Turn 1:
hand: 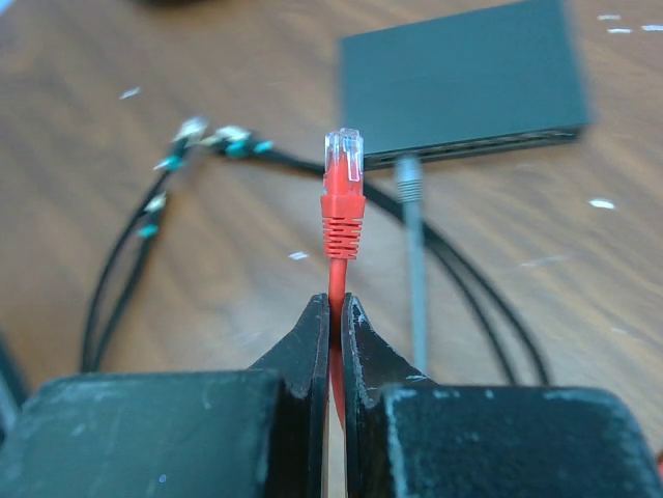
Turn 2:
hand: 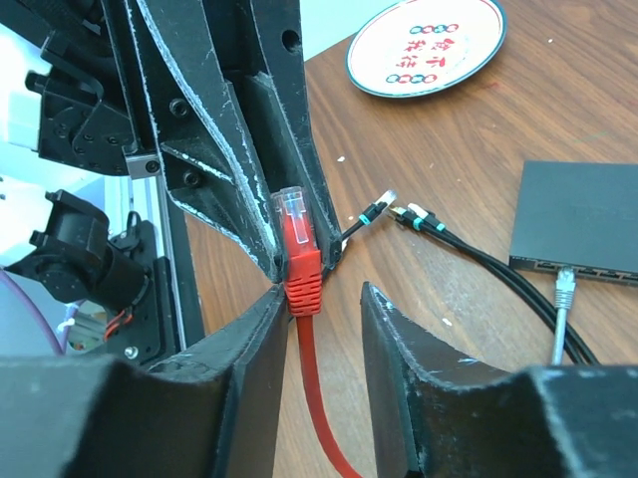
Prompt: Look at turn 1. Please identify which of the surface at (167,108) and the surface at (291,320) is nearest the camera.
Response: surface at (291,320)

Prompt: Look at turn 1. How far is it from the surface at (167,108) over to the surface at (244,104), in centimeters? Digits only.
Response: 7.5

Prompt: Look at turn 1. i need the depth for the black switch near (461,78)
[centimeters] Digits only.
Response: 27.3

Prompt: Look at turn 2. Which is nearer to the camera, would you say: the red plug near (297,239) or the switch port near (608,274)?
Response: red plug

